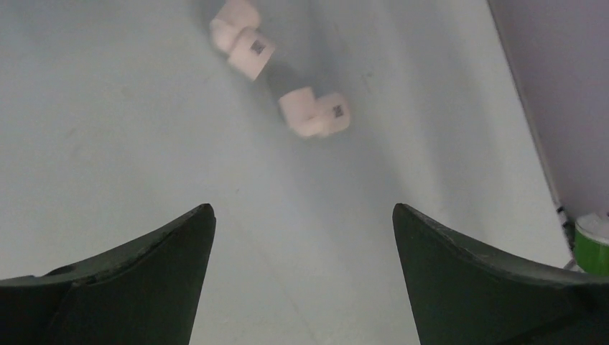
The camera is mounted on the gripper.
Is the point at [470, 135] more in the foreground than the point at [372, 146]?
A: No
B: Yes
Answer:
A
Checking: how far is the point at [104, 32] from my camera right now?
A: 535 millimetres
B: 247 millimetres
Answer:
B
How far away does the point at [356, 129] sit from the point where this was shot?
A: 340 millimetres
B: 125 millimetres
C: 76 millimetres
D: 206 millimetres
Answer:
A
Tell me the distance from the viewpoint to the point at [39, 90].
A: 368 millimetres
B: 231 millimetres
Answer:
B
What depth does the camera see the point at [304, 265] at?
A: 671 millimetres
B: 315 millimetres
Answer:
B
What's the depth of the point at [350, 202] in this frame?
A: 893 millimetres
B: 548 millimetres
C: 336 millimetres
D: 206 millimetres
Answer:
C
